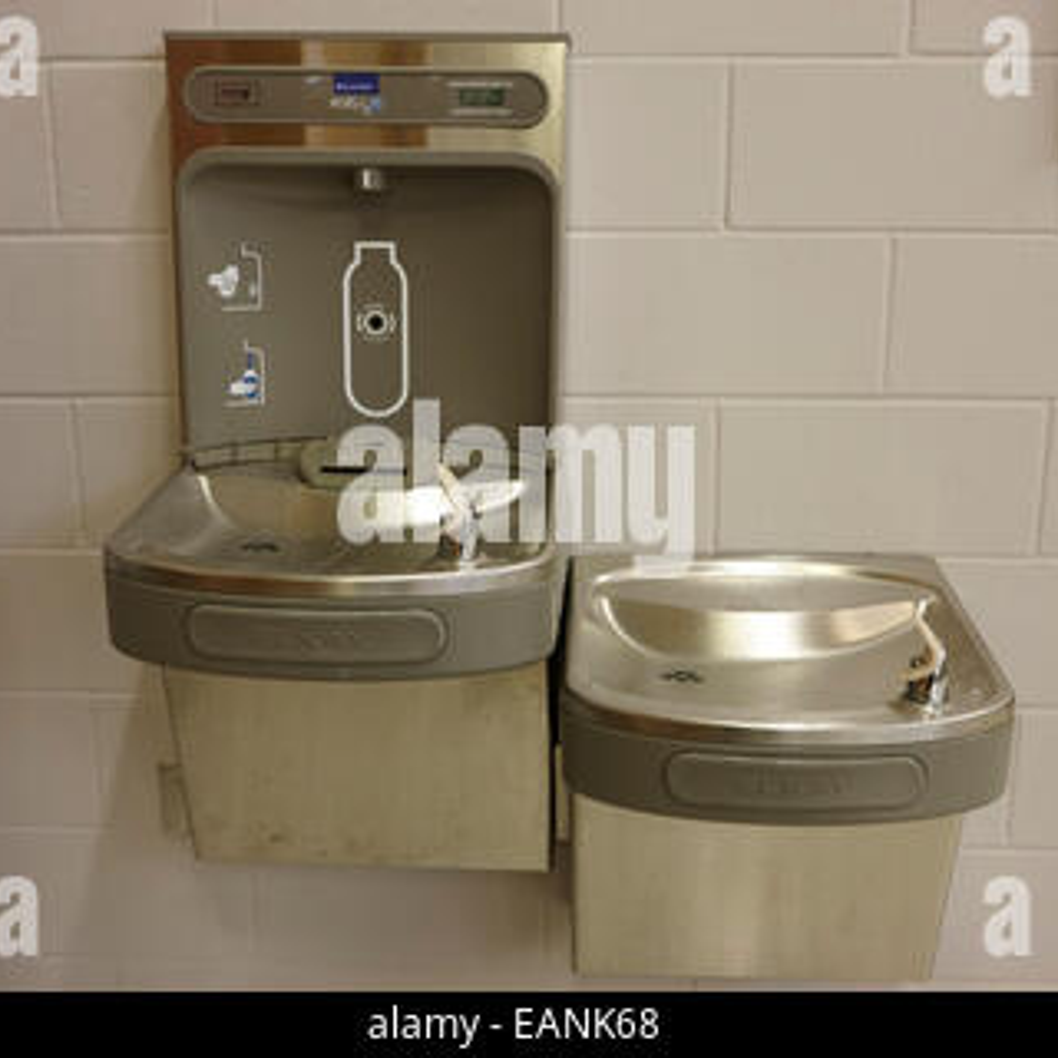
From one end to the other, the drinking fountain basin near 322,583 is roughly 46 centimeters.
The drinking fountain basin near 322,583 lies at roughly 203 centimeters from the camera.
